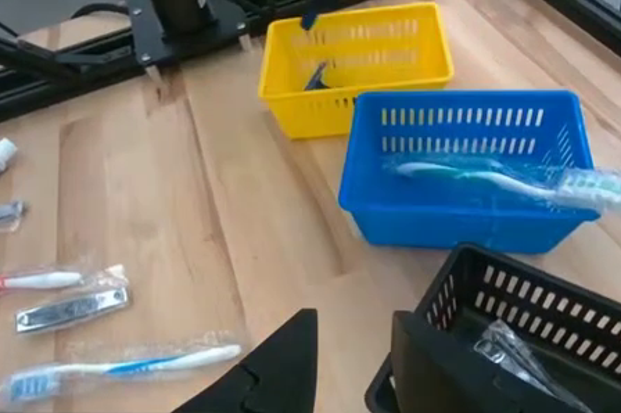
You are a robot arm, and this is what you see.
(1) Between saying the blue tray at 463,162 is on the photo's right and saying it is on the photo's left, which is the mistake, the second or the first?
Solution: the second
(2) If the photo were rotated 360 degrees, which side would the wrapped toothbrush at 506,178 end up on, left or right?
Solution: right
(3) If a grasp were aimed at the exact centre of this view, on which side of the blue tray at 463,162 would the gripper close, right or left?
Solution: left
(4) If a curtain were drawn across the photo starting from the left edge, would the black tray at 574,343 be hidden before the centre is?
Solution: no
